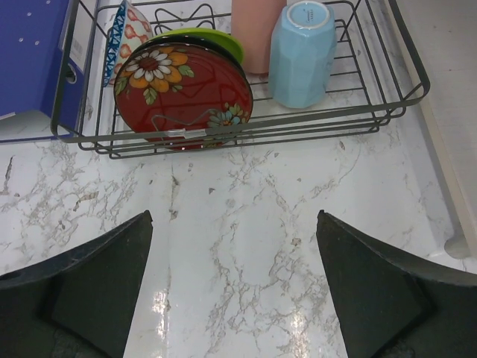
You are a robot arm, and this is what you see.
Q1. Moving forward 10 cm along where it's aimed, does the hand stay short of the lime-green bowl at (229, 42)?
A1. Yes.

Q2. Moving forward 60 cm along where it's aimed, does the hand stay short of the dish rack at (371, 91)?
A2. No.

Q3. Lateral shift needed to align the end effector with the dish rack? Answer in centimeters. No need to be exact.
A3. 20 cm to the right.

